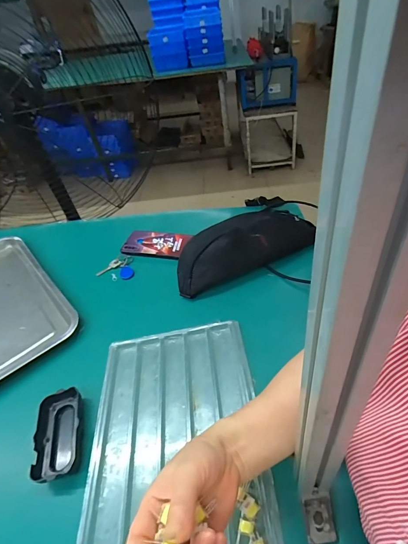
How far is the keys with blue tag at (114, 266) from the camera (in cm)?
64.7
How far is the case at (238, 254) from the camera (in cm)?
61.0
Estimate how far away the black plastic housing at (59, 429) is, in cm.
41.1
